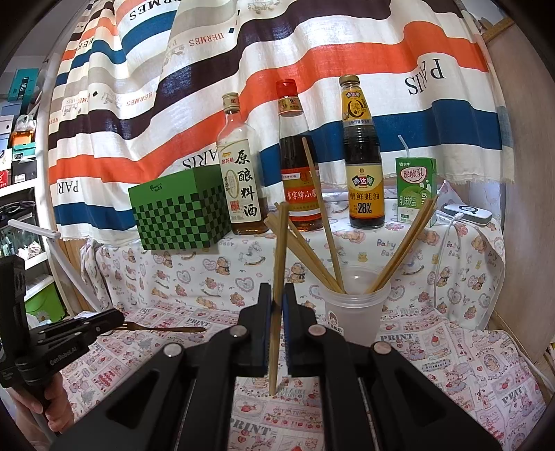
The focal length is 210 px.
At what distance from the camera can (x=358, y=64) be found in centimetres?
24.7

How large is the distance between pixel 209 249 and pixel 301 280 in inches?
6.61

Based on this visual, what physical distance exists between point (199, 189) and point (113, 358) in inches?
13.56

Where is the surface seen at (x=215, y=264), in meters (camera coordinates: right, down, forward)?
(-0.109, 0.054, 0.368)

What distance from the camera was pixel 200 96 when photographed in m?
0.34

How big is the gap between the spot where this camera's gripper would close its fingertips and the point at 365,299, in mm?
140

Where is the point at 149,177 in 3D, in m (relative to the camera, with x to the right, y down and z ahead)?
(-0.286, -0.130, 0.408)

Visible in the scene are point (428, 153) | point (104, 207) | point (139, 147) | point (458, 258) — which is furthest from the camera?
point (104, 207)

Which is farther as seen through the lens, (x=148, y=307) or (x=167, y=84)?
(x=148, y=307)

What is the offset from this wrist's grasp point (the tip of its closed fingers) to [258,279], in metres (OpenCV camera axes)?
(-0.032, 0.040, 0.230)

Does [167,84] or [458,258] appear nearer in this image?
[458,258]

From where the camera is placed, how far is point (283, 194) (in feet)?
1.21

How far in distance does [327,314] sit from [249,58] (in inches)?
17.38

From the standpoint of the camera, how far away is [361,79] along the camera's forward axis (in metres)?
0.26

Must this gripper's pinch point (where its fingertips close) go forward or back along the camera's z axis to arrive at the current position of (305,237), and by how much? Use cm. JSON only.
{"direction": "forward", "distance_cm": 19.0}

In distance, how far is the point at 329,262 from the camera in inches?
12.57

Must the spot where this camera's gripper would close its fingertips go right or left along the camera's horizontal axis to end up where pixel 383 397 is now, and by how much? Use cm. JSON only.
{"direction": "right", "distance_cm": 2.7}

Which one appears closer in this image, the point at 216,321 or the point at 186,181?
the point at 186,181

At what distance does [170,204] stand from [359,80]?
36.8 centimetres

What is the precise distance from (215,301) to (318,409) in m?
0.29

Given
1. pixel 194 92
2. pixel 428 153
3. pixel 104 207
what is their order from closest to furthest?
pixel 428 153
pixel 194 92
pixel 104 207

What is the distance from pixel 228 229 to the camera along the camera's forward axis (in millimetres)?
385

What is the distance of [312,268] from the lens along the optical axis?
25.1cm

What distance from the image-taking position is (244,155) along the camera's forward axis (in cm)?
32.3

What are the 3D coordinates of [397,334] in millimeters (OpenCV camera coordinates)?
(185, 152, 259)

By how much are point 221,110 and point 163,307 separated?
0.46 meters

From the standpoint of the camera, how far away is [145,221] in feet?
1.15
